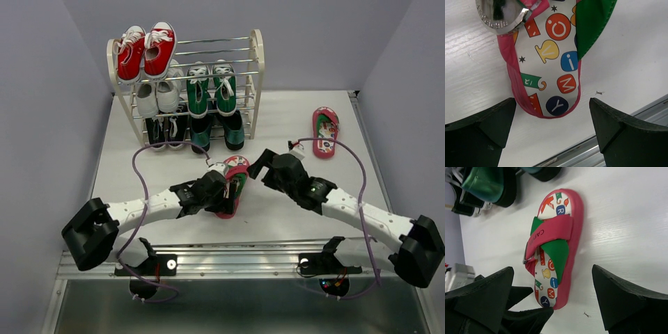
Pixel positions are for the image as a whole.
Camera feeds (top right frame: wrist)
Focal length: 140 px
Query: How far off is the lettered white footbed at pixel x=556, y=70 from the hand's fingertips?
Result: ~0.033 metres
